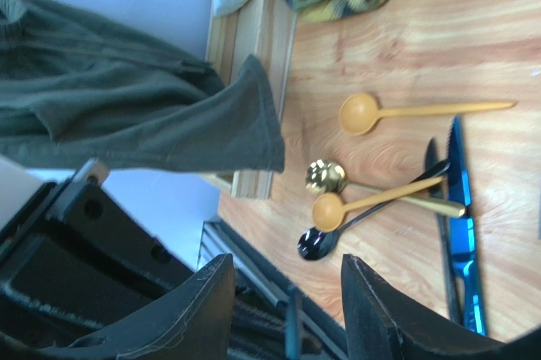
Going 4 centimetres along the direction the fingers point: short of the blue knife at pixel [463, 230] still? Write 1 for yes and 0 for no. 1
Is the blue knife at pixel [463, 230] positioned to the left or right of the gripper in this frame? Right
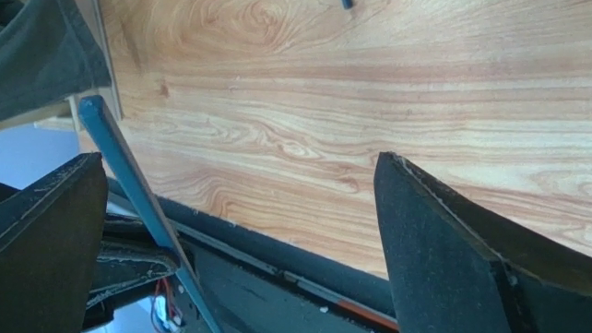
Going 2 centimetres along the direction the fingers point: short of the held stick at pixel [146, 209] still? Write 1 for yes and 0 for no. 0
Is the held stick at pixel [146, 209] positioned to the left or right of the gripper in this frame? Left
